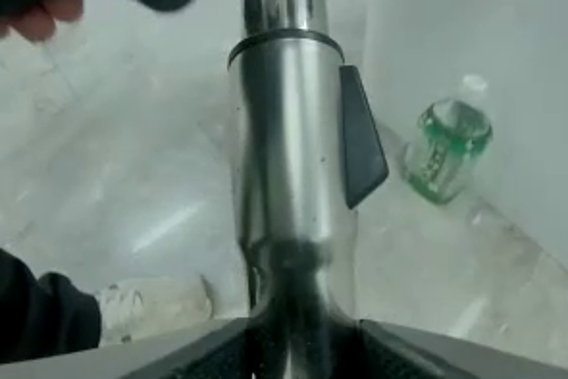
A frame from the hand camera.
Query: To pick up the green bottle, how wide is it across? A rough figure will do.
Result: About 9 centimetres.
